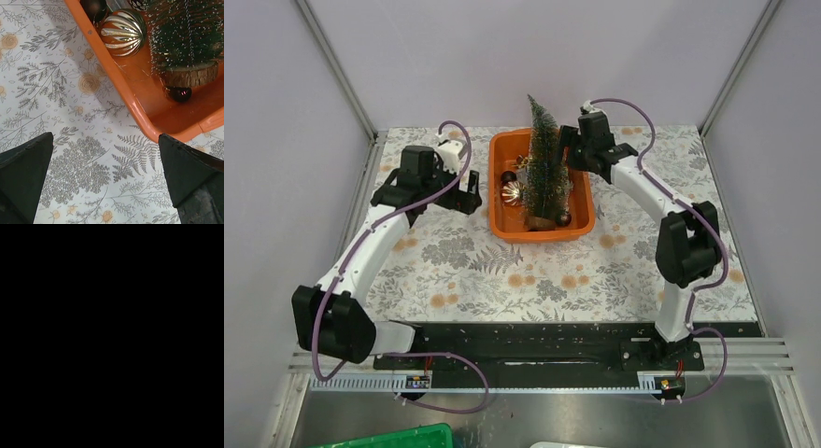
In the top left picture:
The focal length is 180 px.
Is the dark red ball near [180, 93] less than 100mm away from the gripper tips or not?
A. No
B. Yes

A

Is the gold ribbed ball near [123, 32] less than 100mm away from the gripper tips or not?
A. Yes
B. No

B

